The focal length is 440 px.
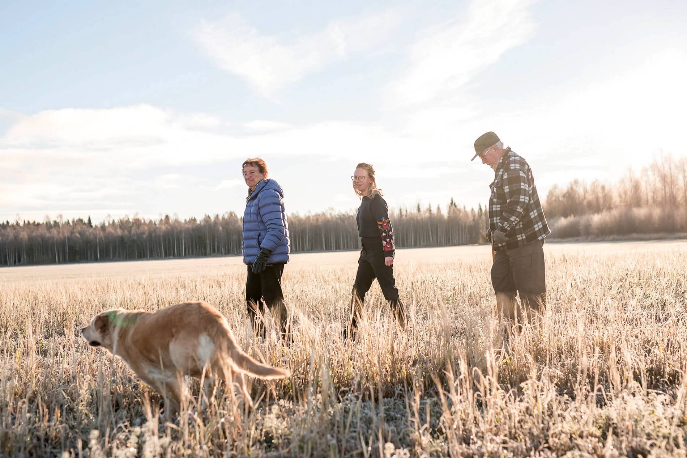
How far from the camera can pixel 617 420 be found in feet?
8.98

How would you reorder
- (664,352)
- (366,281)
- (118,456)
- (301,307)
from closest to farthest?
(118,456) → (664,352) → (366,281) → (301,307)

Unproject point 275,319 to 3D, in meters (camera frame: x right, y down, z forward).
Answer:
(-0.79, 1.05, 5.19)

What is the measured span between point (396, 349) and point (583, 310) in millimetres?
2736

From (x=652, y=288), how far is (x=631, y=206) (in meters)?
71.3

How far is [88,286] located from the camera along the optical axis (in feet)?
42.2

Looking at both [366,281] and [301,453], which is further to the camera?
[366,281]

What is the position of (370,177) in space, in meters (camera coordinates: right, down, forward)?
(0.35, -0.69, 5.90)

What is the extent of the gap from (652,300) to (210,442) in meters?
7.02

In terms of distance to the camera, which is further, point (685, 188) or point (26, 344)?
point (685, 188)

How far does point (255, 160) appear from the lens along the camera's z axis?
5469mm

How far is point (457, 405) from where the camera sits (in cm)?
280

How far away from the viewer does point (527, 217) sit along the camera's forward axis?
16.9ft

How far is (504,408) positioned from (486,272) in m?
10.4

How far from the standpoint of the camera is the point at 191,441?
2502 millimetres

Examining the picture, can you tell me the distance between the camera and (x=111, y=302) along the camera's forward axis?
8.90 metres

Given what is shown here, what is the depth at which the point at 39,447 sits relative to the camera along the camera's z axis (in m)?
2.85

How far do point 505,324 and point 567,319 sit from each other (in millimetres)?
634

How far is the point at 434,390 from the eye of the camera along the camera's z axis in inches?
144

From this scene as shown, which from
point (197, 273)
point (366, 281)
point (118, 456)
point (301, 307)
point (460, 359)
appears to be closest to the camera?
point (118, 456)

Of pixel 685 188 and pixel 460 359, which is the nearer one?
pixel 460 359

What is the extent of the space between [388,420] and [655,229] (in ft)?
219

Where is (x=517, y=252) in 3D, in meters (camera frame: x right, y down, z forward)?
(2.03, 0.27, 5.17)
